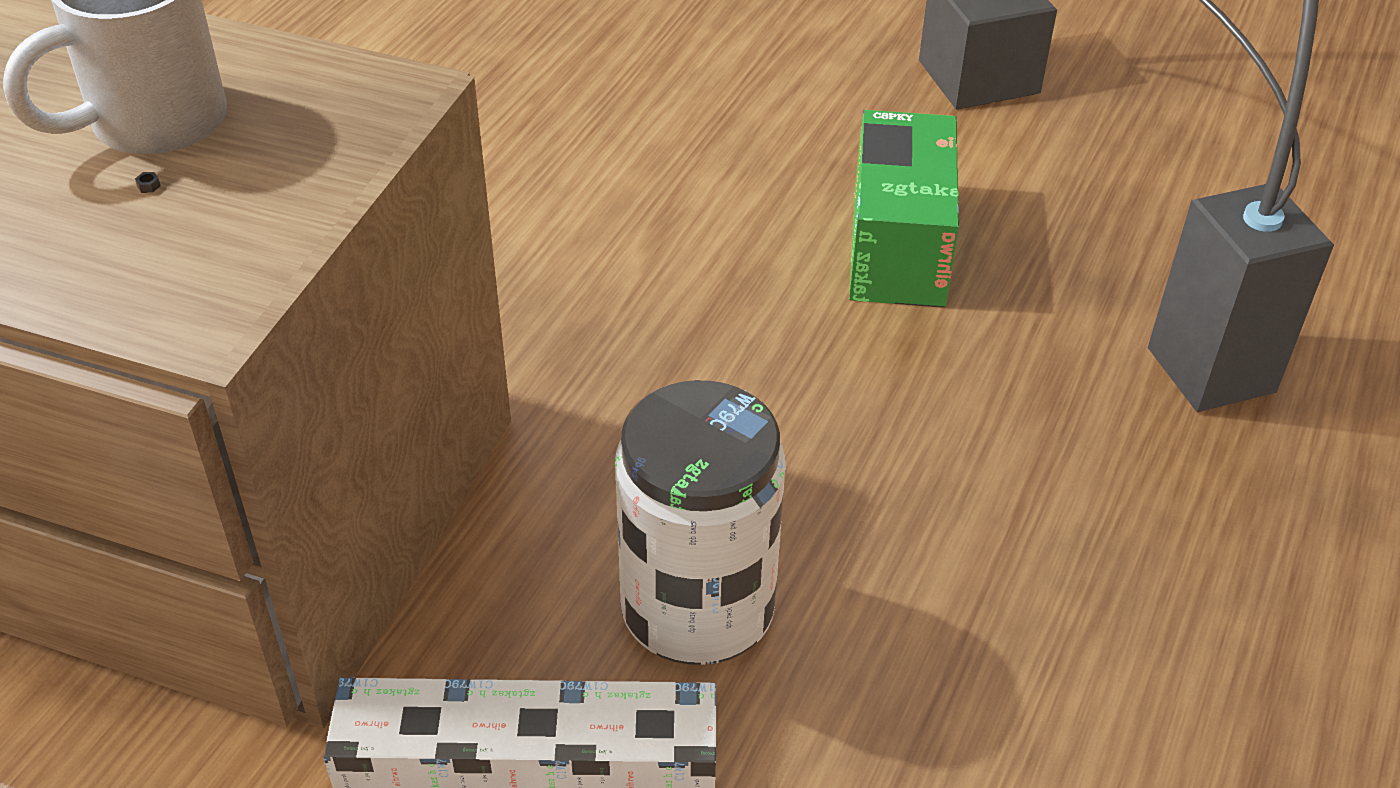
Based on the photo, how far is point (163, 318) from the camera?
2.253ft

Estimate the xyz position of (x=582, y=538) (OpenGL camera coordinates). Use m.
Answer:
(-0.070, -0.086, -0.936)

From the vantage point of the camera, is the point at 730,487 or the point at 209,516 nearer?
the point at 209,516

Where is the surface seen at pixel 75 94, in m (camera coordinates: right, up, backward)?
(-0.318, 0.153, -0.803)

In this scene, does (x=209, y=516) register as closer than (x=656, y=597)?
Yes

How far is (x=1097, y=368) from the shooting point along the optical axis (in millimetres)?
1042

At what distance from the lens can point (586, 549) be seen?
930 mm

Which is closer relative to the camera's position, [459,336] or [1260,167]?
[459,336]

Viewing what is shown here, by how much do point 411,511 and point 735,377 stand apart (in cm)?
25.0

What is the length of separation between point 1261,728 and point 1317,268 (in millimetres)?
282

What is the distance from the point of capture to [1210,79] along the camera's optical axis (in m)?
1.278

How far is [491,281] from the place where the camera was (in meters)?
0.910

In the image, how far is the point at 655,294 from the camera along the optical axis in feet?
3.570

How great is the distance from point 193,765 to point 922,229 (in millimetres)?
552

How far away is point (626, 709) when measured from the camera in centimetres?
81.1

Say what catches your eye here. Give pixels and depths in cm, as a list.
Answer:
- box (521,734): 79.9 cm
- nut (147,182): 74.5 cm

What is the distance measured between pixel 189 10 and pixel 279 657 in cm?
32.1

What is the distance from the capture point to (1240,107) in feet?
4.106
